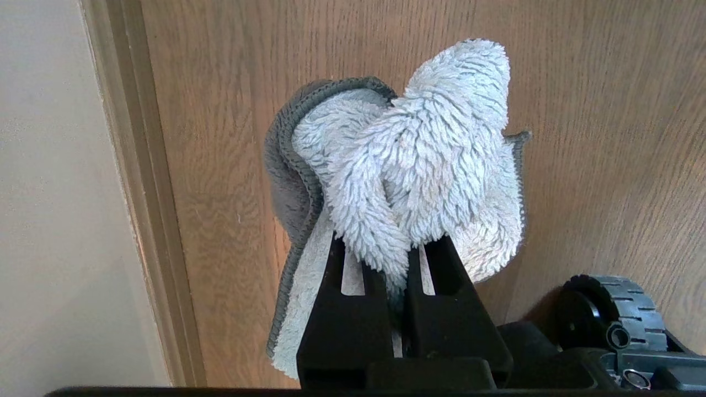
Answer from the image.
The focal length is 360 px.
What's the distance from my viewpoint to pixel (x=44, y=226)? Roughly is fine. 30 centimeters.
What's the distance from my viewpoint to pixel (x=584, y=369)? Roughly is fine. 34 centimeters.
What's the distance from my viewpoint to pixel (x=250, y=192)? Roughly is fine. 47 centimeters.
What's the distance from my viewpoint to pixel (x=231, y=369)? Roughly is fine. 63 centimeters.
